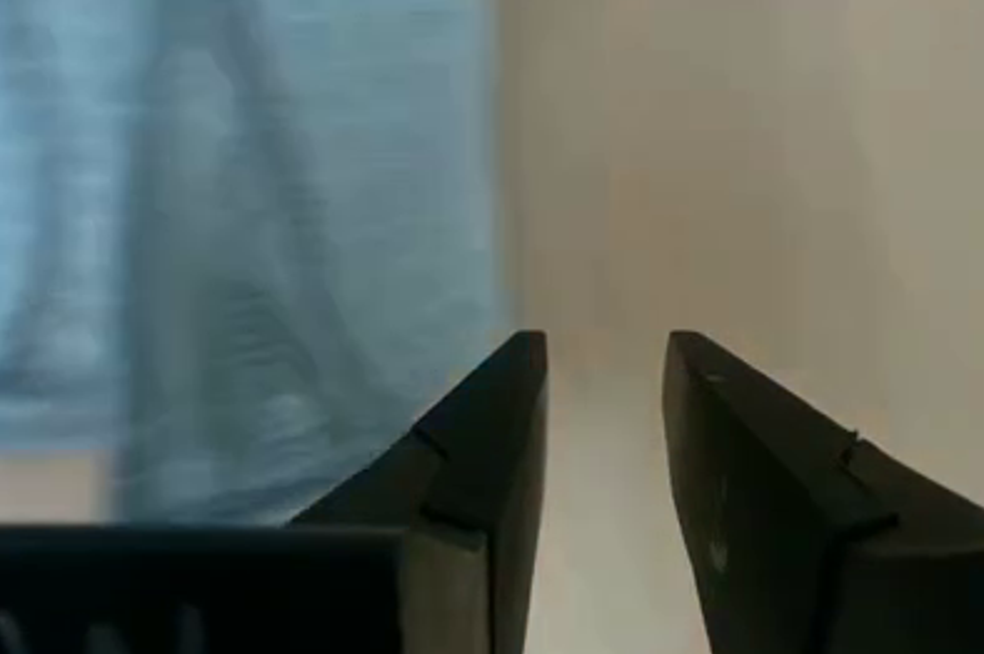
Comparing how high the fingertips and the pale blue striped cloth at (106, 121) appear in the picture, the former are lower.
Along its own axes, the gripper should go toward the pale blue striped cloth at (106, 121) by 94 mm left and 22 mm up.
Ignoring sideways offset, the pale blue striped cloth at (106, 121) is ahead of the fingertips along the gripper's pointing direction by 57 mm.
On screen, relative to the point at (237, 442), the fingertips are higher.
